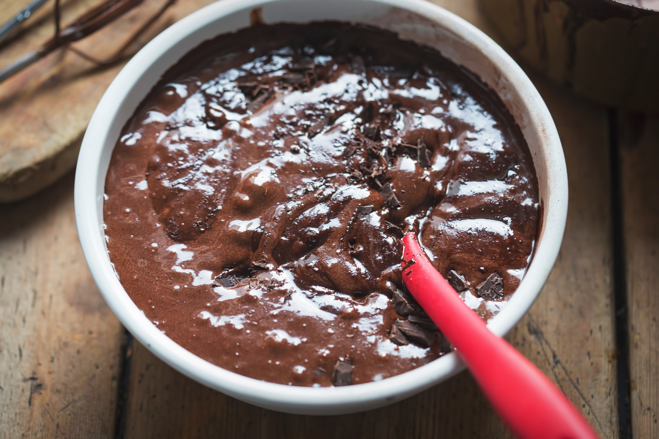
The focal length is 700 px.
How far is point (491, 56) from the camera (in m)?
0.331
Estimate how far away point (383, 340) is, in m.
0.296
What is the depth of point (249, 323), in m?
0.299
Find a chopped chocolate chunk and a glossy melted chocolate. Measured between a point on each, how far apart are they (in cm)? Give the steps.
Chopped chocolate chunk: at (416, 333), depth ≈ 29.5 cm
Glossy melted chocolate: at (315, 200), depth ≈ 32.3 cm
Gap in the image plane ≈ 7.1 cm
Depth gap = 32.3 - 29.5 = 2.8 cm
Straight-line distance = sqrt(gap in the image plane^2 + depth gap^2) = sqrt(7.1^2 + 2.8^2) = 7.6 cm
